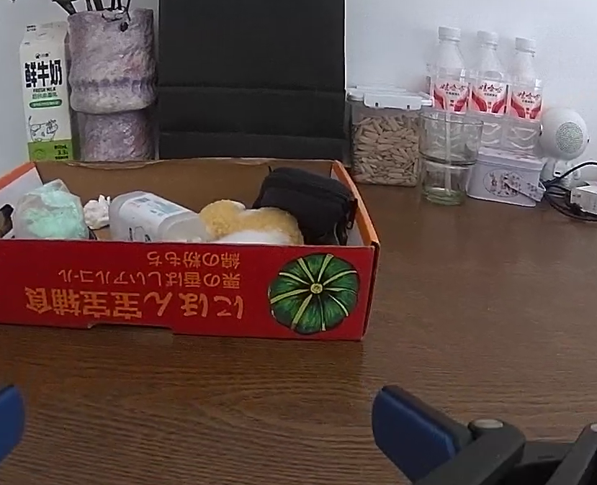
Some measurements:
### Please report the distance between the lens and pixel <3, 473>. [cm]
About 22.2 centimetres.

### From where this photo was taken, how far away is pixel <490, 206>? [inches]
Around 26.7 inches.

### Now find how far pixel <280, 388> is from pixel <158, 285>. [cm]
About 10.3 centimetres.

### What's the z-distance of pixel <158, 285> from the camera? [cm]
Approximately 33.9 centimetres.

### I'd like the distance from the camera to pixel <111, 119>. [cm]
Roughly 71.7 centimetres from the viewpoint.

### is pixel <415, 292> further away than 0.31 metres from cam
yes

